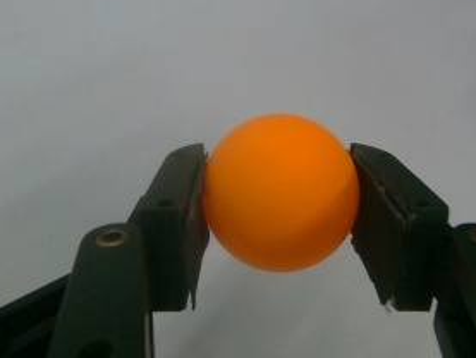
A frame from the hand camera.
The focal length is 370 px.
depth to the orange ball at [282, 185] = 7.3 centimetres
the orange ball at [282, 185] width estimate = 3.5 centimetres
